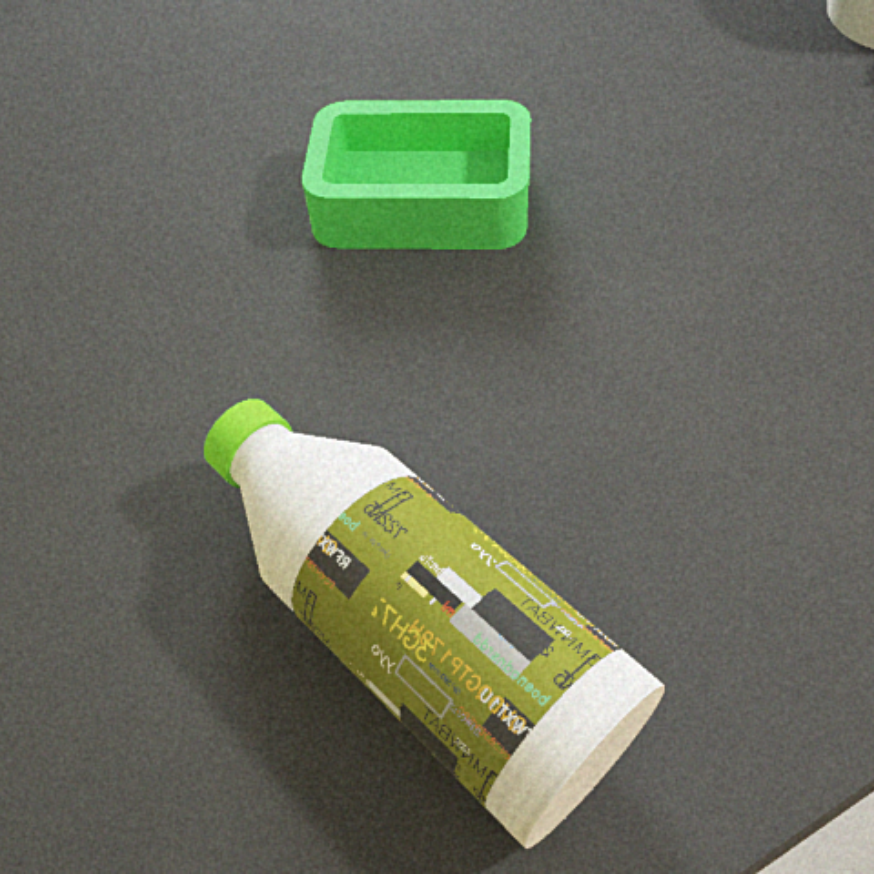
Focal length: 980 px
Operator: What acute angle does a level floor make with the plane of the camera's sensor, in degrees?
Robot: ~34°.
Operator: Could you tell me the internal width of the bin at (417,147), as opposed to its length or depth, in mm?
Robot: ~47 mm.
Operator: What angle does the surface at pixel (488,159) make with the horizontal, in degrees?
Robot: ~2°.
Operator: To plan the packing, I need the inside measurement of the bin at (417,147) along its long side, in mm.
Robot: ~81 mm.
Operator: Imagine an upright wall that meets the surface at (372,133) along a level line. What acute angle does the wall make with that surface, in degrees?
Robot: ~0°.
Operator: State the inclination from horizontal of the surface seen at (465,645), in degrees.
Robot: ~15°.
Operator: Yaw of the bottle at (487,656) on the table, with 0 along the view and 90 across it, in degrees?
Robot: ~41°.
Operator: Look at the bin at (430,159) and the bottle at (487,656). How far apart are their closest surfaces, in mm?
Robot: ~112 mm.
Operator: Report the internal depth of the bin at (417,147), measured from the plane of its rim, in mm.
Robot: ~22 mm.
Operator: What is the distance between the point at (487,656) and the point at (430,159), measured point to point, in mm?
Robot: ~271 mm.
